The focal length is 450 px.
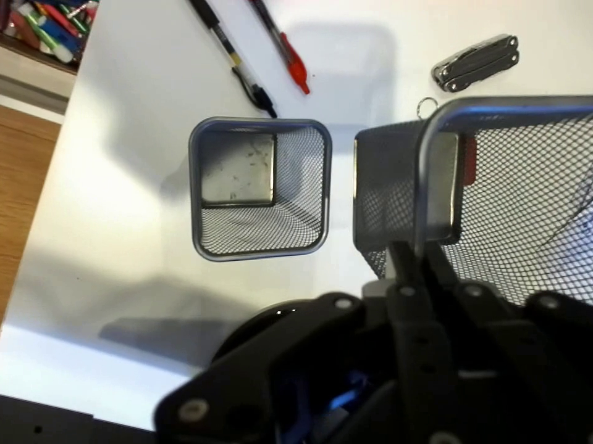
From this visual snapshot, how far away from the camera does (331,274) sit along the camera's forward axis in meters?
0.48

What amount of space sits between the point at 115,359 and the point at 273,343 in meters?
0.38

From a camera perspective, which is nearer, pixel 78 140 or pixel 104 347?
pixel 78 140

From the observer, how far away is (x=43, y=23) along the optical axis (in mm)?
625

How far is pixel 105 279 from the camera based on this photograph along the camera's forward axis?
1.350ft

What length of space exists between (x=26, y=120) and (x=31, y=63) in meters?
0.39

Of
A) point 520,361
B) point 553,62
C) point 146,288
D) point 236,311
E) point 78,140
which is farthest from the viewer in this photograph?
point 553,62

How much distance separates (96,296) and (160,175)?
0.12 metres

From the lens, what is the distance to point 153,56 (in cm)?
37.8

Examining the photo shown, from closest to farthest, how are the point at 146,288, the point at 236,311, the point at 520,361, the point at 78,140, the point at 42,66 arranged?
the point at 520,361, the point at 78,140, the point at 146,288, the point at 236,311, the point at 42,66

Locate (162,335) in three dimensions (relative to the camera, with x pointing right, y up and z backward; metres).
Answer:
(-0.127, -0.109, -0.442)

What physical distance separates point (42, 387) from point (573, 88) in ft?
2.08

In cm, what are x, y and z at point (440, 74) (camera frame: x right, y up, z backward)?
(14.2, 14.6, -43.9)

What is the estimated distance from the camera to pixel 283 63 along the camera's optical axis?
407 mm

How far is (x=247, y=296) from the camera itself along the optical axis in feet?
1.50

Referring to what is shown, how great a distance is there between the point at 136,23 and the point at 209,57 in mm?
59

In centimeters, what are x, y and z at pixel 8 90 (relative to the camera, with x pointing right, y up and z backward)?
(-37.8, 17.4, -63.3)

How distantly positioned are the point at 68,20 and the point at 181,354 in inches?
18.81

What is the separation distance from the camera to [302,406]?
105 mm

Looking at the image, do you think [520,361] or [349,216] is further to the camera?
[349,216]

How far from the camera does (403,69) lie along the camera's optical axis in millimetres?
441

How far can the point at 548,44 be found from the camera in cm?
48.2

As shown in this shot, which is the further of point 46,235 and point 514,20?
point 514,20
